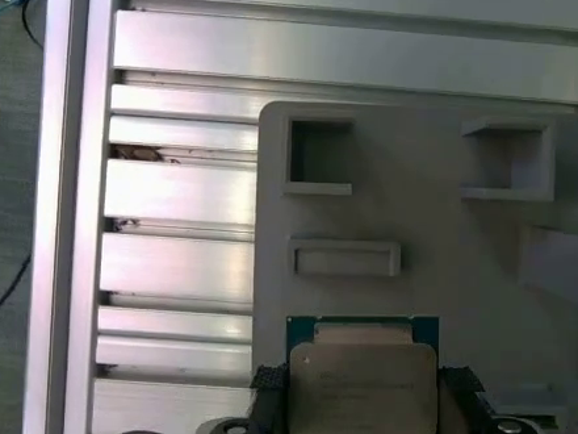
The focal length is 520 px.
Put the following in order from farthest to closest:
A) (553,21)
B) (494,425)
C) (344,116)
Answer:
(553,21), (344,116), (494,425)

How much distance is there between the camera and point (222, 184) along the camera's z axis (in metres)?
0.282

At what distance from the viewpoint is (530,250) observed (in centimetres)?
26.2

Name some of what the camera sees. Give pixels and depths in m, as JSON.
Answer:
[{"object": "grey fixture tray", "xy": [346, 208], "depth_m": 0.273}, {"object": "cpu", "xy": [359, 410], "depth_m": 0.146}]

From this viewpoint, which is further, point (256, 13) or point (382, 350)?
point (256, 13)

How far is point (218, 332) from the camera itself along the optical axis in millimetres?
289

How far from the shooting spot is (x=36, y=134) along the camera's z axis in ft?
3.688

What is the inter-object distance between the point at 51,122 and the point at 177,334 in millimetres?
132

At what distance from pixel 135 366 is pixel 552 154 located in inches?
9.49

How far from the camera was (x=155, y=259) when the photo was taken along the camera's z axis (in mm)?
288

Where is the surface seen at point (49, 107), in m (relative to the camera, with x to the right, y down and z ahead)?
(-0.127, -0.059, 0.284)

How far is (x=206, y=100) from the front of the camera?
28.0cm

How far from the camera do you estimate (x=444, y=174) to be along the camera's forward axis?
269mm

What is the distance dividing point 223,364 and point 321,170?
0.118 metres

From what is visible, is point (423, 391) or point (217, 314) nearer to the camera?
point (423, 391)

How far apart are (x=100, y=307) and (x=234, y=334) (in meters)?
0.074

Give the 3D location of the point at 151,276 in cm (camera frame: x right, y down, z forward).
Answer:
(-7.3, 3.2, 28.9)

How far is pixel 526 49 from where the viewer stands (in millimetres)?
268
